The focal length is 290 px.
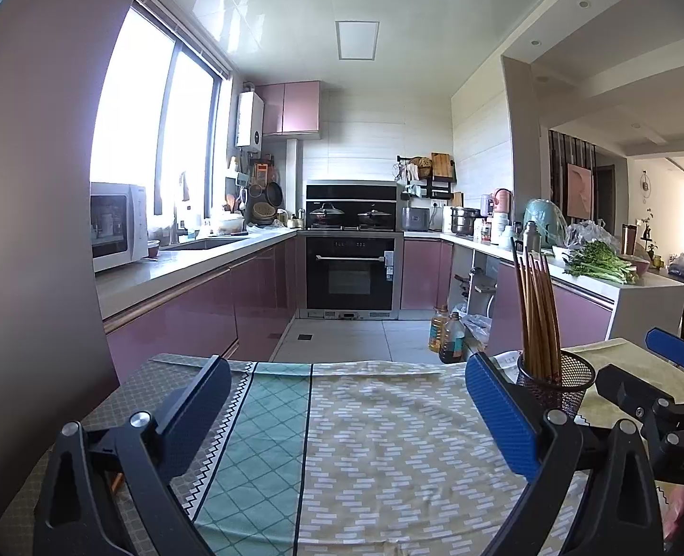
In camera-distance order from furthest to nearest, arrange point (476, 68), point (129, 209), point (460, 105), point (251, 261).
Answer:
point (460, 105) → point (476, 68) → point (251, 261) → point (129, 209)

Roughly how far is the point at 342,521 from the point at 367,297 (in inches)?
94.20

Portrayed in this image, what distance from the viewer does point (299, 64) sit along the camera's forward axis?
2041mm

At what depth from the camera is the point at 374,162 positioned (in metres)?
2.81

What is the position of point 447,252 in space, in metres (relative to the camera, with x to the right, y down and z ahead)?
(0.881, -0.215, 2.345)

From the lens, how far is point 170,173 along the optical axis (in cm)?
162.0

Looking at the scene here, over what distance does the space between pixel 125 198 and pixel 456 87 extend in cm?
292.8

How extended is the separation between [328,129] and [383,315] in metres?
1.94

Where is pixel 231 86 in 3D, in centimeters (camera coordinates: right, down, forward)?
(-96.3, -163.7, 199.5)

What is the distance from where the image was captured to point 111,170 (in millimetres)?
1025

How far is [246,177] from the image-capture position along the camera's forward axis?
2386 mm

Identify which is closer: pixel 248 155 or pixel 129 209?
pixel 129 209

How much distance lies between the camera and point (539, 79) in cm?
178.2

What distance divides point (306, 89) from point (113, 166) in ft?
6.69

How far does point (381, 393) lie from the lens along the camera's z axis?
353 mm

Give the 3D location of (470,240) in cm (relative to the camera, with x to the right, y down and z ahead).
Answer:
(87.3, -25.0, 184.3)

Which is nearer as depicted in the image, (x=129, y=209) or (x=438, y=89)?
(x=129, y=209)

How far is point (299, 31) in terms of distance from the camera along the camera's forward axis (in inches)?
60.06

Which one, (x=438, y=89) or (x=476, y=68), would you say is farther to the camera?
(x=438, y=89)

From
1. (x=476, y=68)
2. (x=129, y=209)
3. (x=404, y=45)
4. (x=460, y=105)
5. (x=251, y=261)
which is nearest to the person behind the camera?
(x=129, y=209)

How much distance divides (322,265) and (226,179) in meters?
1.10

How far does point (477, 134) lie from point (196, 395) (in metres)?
2.70

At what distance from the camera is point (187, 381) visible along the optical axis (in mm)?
355
